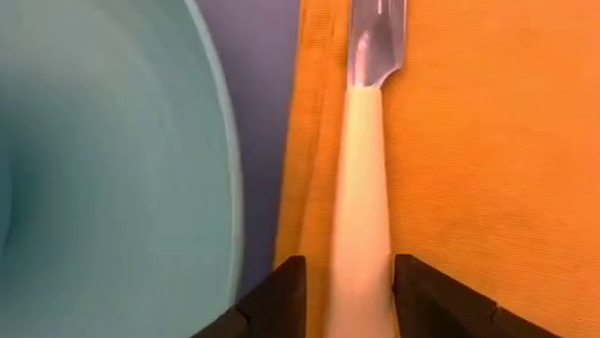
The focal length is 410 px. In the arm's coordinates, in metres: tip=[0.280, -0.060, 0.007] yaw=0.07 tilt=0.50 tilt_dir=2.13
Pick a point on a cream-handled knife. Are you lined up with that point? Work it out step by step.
Cream-handled knife: pixel (358, 211)
Spot straight below the gripper: (349, 269)
Offset right in the picture ≈ 0.002 m
Offset up in the picture ≈ 0.015 m
Picture right, in the arm's axes = (cos(yaw), sin(yaw)) = (cos(0.07), sin(0.07)) = (0.998, 0.070)
Picture up, in the arm's axes = (-sin(yaw), cos(yaw)) = (-0.070, 0.998)
Move = offset right × picture right + offset up × picture up = 0.002 × (0.998, 0.070) + 0.015 × (-0.070, 0.998) = (0.001, 0.015) m
New position = tip + move = (0.280, -0.060) + (0.001, 0.015) = (0.281, -0.045) m
Length of the move = √(0.001² + 0.015²) = 0.015 m
Lined up (within 0.02 m)? 0.015 < 0.02, so yes
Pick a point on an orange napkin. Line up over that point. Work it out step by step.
Orange napkin: pixel (535, 160)
Spot straight below the gripper: (349, 269)
Offset right in the picture ≈ 0.049 m
Offset up in the picture ≈ 0.030 m
Picture right, in the arm's axes = (cos(yaw), sin(yaw)) = (cos(0.07), sin(0.07)) = (0.998, 0.070)
Picture up, in the arm's axes = (-sin(yaw), cos(yaw)) = (-0.070, 0.998)
Move = offset right × picture right + offset up × picture up = 0.049 × (0.998, 0.070) + 0.030 × (-0.070, 0.998) = (0.047, 0.033) m
New position = tip + move = (0.280, -0.060) + (0.047, 0.033) = (0.327, -0.027) m
Length of the move = √(0.047² + 0.033²) = 0.057 m
Lined up already (within 0.02 m)? 0.057 ≥ 0.02, so no
